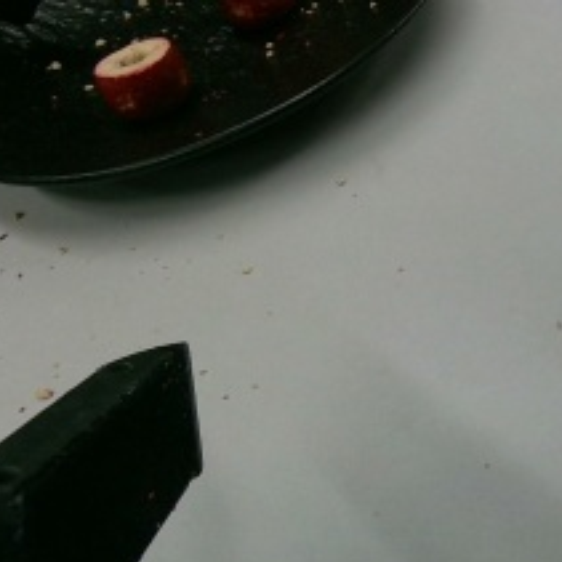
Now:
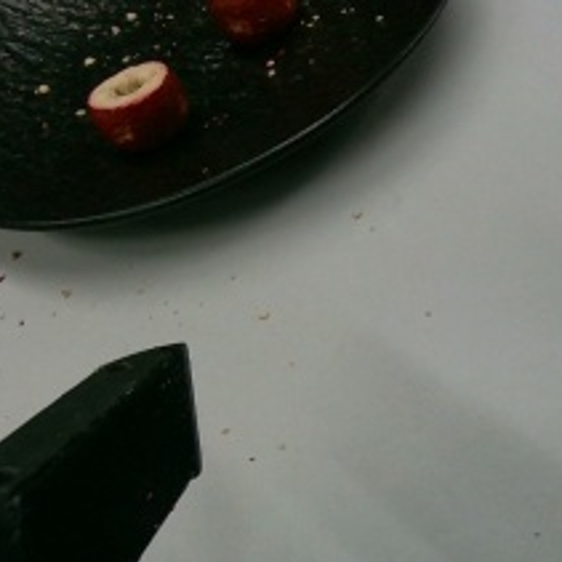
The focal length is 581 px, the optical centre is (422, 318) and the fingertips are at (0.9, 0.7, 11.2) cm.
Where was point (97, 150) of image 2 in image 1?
[101, 120]
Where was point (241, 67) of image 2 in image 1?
[241, 49]
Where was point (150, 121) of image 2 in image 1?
[151, 91]
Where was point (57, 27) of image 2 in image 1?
[72, 12]
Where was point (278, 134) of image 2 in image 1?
[270, 102]
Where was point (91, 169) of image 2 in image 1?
[95, 136]
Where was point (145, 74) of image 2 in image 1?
[149, 48]
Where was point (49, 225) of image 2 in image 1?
[50, 180]
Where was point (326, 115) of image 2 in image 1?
[317, 84]
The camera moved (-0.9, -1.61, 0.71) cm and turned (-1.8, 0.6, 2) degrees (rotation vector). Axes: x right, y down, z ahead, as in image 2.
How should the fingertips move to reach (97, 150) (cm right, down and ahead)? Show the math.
In image 1: (101, 120)
Lens distortion: small
Without the rotation = (101, 120) rotated by (1.8, -0.6, -2) degrees = (82, 110)
Parallax in y = 110 - 150 = -40 px
Pixels from centre = 110 - 318 = -208 px
Depth = (focal length * move down - pixels from centre * move ahead) / parallax = (581 * (-1.61) - (-208) * 0.71) / (-40) = (-935.41 - (-147.68)) / (-40) = -787.73 / (-40) = 19.7 cm
Right of the camera = (x - centre x) * depth / focal length = (97 - 422) * 19.7 / 581 = -11.0 cm
Down from the camera = (y - centre y) * depth / focal length = (150 - 318) * 19.7 / 581 = -5.7 cm
Offset = (right, down, depth) - fingertips = (-11.0, -5.7, 19.7) - (0.9, 0.7, 11.2) = (-11.9, -6.4, 8.5) cm
If I closed now, would that point be between the fingertips? no
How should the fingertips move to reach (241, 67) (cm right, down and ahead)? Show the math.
In image 1: (241, 49)
Lens distortion: small
Without the rotation = (241, 49) rotated by (1.8, -0.6, -2) degrees = (222, 32)
Parallax in y = 32 - 67 = -35 px
Pixels from centre = 32 - 318 = -286 px
Depth = (focal length * move down - pixels from centre * move ahead) / parallax = (581 * (-1.61) - (-286) * 0.71) / (-35) = (-935.41 - (-203.06)) / (-35) = -732.35 / (-35) = 20.9 cm
Right of the camera = (x - centre x) * depth / focal length = (241 - 422) * 20.9 / 581 = -6.5 cm
Down from the camera = (y - centre y) * depth / focal length = (67 - 318) * 20.9 / 581 = -9.0 cm
Offset = (right, down, depth) - fingertips = (-6.5, -9.0, 20.9) - (0.9, 0.7, 11.2) = (-7.4, -9.7, 9.7) cm
If I closed now, would that point be between the fingertips? no
